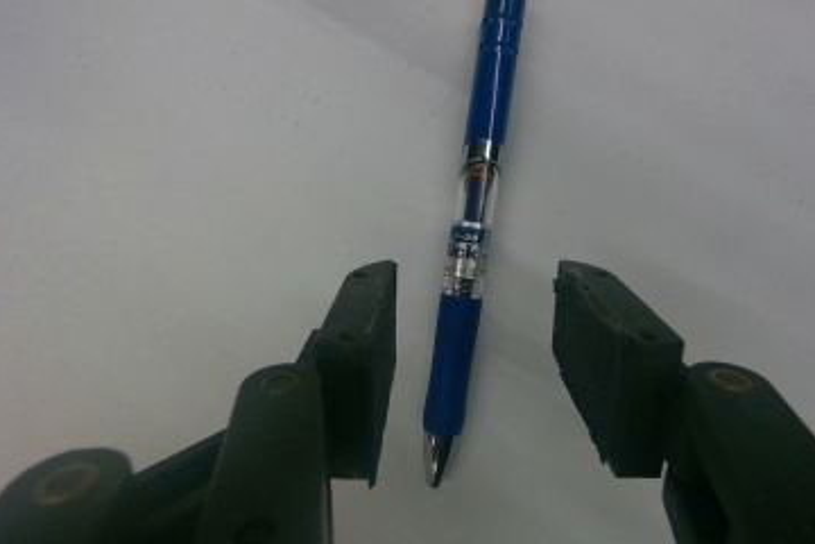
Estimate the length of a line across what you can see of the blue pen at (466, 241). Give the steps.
Real size ~ 1.1 cm
Opposite edges: (448, 239), (488, 245)
Apparent size = sqrt((488 - 448)**2 + (245 - 239)**2) = 40 px
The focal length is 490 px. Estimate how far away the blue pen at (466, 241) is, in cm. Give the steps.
Distance = focal length * real size / apparent size = 490 * 1.1 / 40 = 13.5 cm
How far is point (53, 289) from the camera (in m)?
0.151
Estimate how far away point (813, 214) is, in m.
0.141
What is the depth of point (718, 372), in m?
0.069
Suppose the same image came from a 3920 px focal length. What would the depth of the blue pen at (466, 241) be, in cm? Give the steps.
Distance = focal length * real size / apparent size = 3920 * 1.1 / 40 = 107.8 cm
